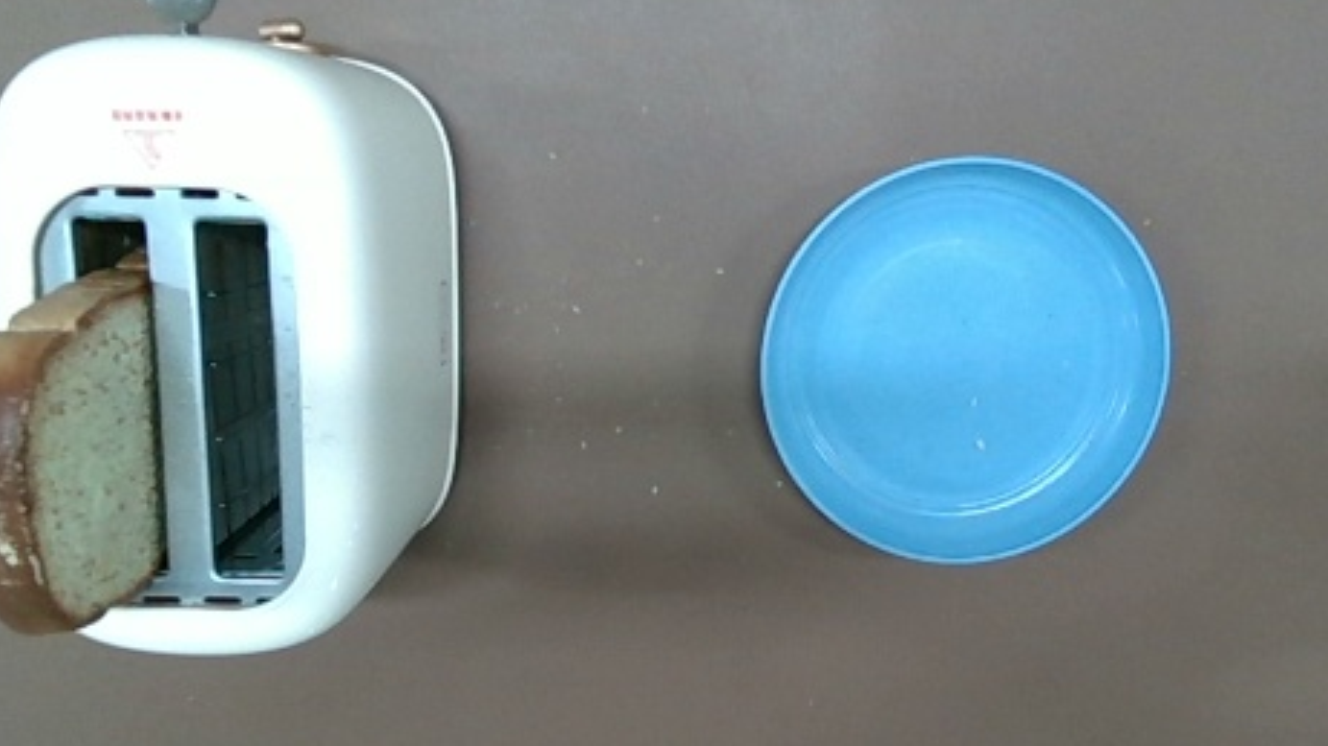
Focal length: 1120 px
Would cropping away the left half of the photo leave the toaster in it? No.
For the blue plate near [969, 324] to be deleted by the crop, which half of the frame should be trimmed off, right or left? Right.
